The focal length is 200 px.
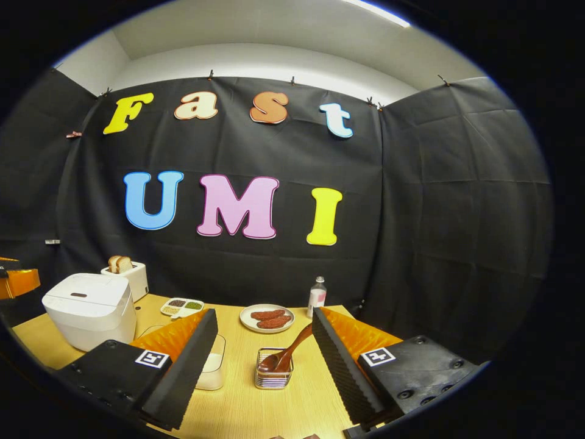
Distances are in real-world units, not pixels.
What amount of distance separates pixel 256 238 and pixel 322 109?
939 millimetres

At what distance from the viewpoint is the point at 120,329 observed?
0.239 m

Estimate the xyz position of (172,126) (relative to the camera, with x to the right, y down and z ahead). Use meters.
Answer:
(-0.590, -0.552, 0.757)

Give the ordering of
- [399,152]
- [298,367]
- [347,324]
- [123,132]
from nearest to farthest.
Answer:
[347,324]
[298,367]
[123,132]
[399,152]

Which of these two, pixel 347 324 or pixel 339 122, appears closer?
pixel 347 324

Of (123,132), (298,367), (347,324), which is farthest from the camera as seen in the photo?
(123,132)

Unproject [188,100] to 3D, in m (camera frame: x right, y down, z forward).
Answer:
(-0.530, -0.750, 0.768)

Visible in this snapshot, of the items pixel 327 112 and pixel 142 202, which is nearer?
pixel 142 202

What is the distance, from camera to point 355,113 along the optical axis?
110.5cm

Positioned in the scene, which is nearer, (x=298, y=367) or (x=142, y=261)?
(x=298, y=367)

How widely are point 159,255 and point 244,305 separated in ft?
1.638

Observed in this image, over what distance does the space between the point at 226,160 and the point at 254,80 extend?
0.640 meters

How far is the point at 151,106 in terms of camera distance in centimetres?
70.0

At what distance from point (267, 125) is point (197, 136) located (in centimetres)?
36.6

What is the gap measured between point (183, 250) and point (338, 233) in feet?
2.557

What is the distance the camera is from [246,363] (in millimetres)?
374

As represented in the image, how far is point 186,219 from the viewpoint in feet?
2.628

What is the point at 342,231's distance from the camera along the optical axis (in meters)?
1.029

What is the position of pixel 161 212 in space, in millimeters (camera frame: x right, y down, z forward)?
(-601, -41, 760)

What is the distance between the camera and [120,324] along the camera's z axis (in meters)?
0.245

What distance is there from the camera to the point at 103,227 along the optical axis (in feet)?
2.098

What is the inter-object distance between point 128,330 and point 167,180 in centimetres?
74.8

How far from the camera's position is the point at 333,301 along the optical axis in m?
1.006
